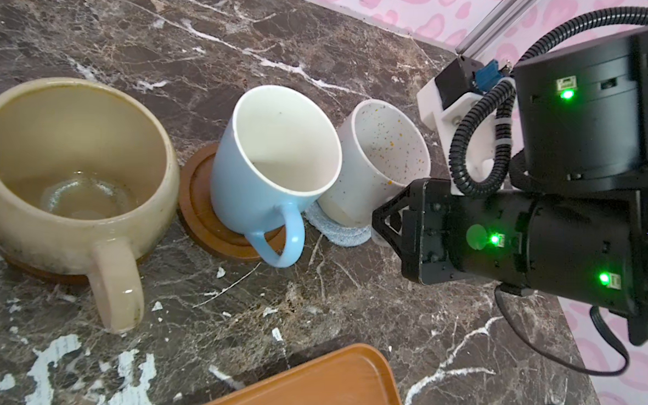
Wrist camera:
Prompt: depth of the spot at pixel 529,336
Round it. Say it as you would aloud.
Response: forty-eight centimetres

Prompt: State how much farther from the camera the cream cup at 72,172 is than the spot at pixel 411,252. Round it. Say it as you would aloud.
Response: four centimetres

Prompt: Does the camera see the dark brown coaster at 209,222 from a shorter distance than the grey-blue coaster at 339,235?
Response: yep

